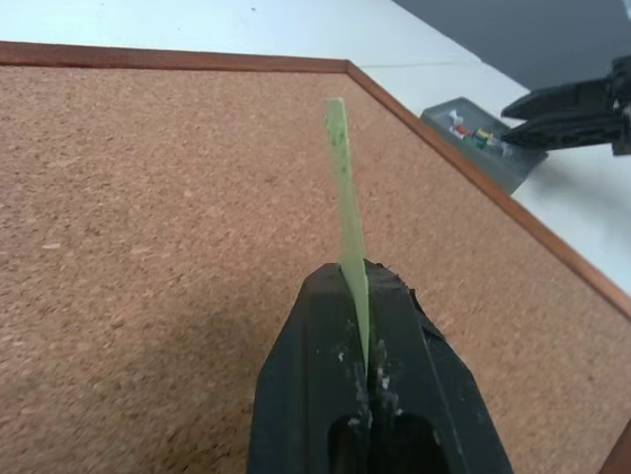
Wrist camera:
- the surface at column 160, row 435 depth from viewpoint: 0.11 metres
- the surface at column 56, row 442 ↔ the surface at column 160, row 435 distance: 0.02 metres
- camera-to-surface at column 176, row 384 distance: 0.12 metres
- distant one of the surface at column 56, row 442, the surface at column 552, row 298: The surface at column 552, row 298
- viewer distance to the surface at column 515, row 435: 0.15 metres
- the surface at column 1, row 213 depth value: 0.14 metres
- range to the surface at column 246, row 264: 0.16 metres
